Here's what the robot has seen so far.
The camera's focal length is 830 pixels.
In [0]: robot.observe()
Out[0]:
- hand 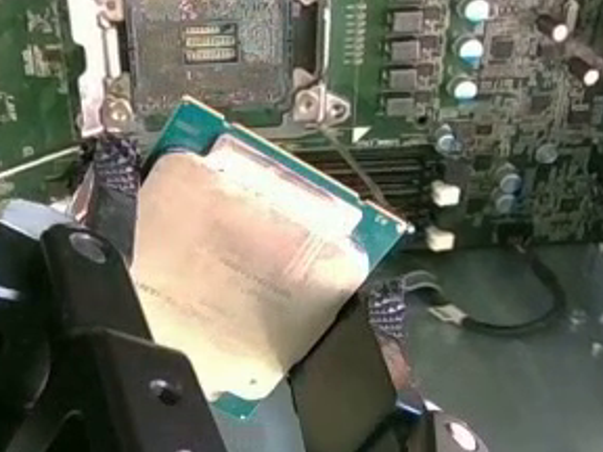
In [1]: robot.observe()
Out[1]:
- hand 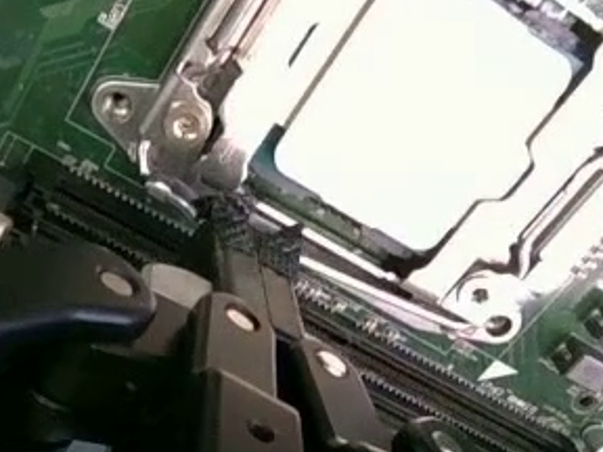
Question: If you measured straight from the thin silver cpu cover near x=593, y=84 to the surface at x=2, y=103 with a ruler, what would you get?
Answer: Around 10.7 centimetres.

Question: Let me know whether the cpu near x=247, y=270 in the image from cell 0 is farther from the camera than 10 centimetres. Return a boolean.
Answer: True

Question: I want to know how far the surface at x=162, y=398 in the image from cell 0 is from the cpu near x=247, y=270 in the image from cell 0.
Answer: Around 6.2 centimetres.

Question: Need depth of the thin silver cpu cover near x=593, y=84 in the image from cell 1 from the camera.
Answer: Around 16.0 centimetres.

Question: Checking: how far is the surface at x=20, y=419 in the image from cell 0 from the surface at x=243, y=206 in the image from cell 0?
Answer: Around 5.4 centimetres.

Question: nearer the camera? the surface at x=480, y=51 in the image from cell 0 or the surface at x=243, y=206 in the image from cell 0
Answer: The surface at x=243, y=206 in the image from cell 0.

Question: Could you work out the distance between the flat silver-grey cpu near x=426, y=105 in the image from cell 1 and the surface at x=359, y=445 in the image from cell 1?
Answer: Around 7.3 centimetres.

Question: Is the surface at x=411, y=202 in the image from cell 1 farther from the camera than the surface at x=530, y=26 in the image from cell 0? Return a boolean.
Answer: False

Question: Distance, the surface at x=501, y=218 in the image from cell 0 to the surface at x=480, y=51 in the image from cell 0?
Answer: Around 7.5 centimetres.

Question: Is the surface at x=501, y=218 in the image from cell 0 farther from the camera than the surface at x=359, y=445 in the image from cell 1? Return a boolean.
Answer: True

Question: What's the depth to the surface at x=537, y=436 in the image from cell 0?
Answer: Around 26.8 centimetres.

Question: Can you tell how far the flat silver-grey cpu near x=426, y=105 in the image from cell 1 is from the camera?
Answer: Around 15.6 centimetres.

